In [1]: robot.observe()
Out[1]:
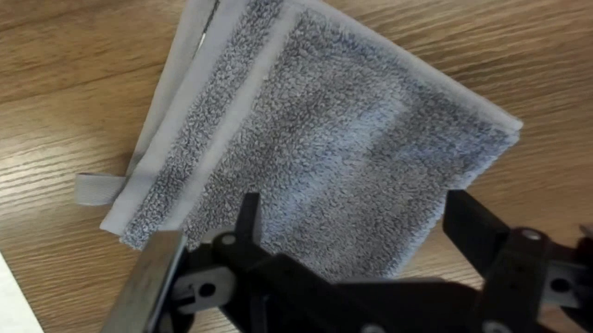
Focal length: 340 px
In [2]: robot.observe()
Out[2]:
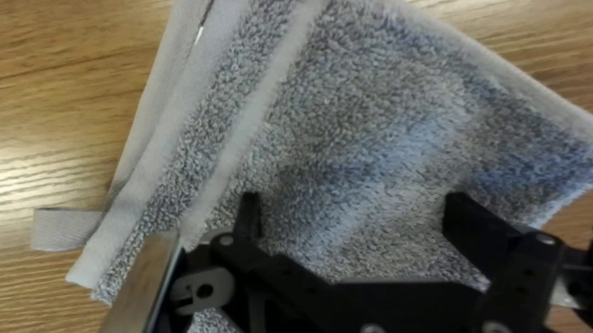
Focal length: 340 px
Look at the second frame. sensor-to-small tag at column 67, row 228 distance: 17.1 centimeters
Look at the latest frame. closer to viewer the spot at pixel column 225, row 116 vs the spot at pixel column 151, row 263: the spot at pixel column 151, row 263
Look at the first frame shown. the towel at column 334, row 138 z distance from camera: 18.5 centimeters
